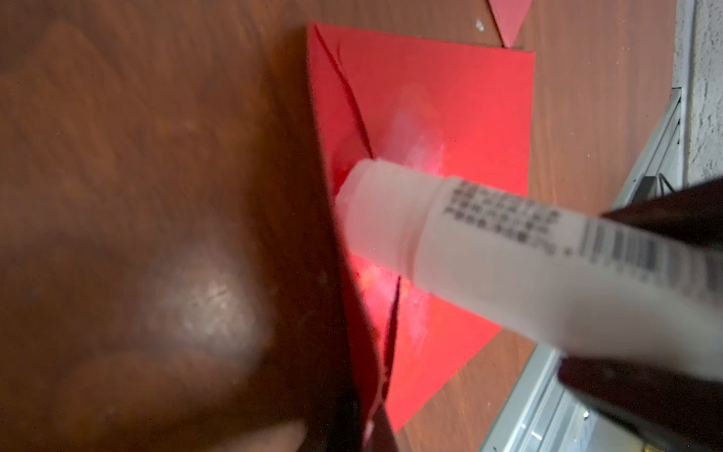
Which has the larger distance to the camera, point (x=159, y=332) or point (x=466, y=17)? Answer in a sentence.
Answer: Point (x=466, y=17) is further away.
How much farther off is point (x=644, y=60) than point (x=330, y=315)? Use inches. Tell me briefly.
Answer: 7.5 inches, approximately.
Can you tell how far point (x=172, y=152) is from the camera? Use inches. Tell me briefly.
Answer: Approximately 2.3 inches.
